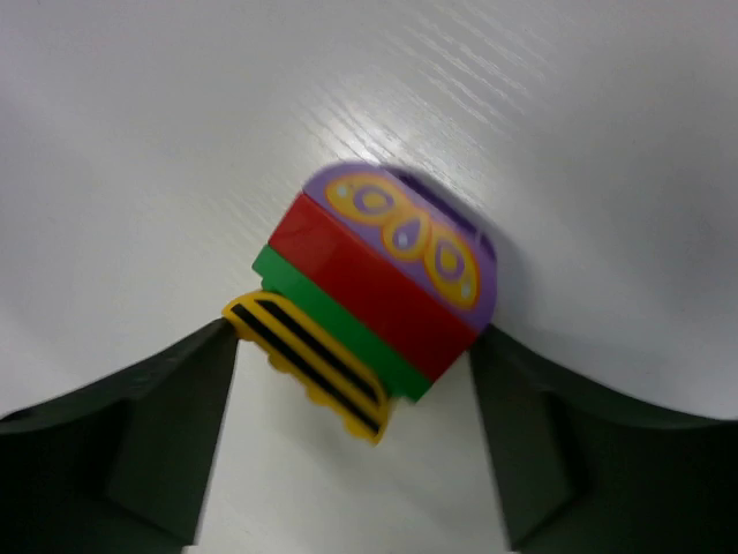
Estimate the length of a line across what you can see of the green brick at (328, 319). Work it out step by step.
Physical size ≈ 6.0 cm
Endpoints: (257, 259), (420, 396)
Apparent size = √((420 - 257)² + (396 - 259)²) = 213 px
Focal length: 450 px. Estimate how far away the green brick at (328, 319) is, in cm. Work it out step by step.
Distance = focal length · physical size / apparent size = 450 · 6.0 / 213 = 12.7 cm
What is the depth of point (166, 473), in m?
0.10
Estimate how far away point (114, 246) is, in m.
0.18
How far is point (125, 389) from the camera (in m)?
0.09
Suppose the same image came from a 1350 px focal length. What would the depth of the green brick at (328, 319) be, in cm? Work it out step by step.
Distance = focal length · physical size / apparent size = 1350 · 6.0 / 213 = 38.0 cm
